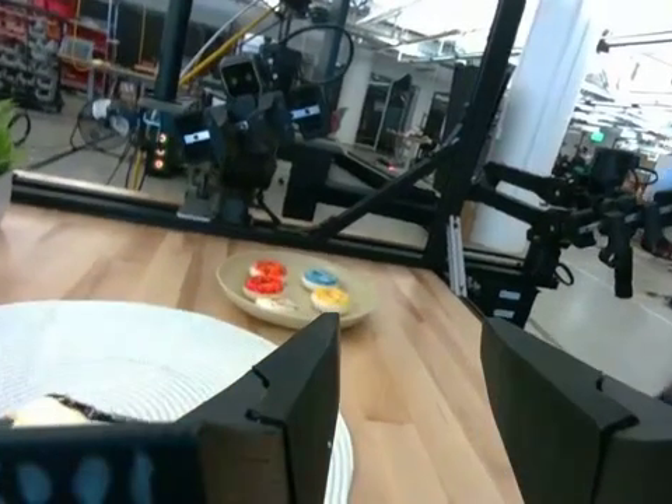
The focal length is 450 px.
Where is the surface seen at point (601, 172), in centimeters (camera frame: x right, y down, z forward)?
(48.0, -14.3, 77.9)

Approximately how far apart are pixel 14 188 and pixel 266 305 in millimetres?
326

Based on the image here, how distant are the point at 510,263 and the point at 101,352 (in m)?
0.750

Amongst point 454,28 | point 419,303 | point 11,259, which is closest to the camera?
point 11,259

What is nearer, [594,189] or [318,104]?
[318,104]

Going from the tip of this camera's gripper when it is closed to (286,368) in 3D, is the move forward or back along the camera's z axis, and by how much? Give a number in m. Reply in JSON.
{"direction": "back", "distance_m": 0.029}

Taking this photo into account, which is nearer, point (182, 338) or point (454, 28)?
point (182, 338)

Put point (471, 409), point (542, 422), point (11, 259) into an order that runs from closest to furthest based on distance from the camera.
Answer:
point (542, 422) → point (471, 409) → point (11, 259)

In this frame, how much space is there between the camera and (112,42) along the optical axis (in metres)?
3.304

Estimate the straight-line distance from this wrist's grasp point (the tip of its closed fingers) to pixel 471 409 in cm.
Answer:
29.5

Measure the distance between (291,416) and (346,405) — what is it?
287 millimetres

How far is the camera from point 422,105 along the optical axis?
3401 millimetres

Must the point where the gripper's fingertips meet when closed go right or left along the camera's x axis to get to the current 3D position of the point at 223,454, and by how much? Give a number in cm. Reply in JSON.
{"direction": "left", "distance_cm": 3.1}

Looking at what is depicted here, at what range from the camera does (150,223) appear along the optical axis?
0.557 m

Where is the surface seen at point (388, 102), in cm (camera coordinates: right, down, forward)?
(40.3, -113.1, 342.6)

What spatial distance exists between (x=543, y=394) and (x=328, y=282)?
1.410 ft

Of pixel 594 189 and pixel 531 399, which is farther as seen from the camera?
pixel 594 189

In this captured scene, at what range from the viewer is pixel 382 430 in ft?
1.064

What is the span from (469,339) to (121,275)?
348mm

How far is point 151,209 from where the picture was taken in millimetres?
575

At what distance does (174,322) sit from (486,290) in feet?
2.168

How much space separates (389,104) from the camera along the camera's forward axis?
3.427m

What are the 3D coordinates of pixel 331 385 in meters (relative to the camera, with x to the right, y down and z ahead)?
(-0.001, 0.028, 0.094)

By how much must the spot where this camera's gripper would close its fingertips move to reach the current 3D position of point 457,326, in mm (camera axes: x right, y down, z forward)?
(114, 62, 381)

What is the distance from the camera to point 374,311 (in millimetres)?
480

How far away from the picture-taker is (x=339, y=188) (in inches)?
31.85

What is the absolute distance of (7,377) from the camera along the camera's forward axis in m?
0.298
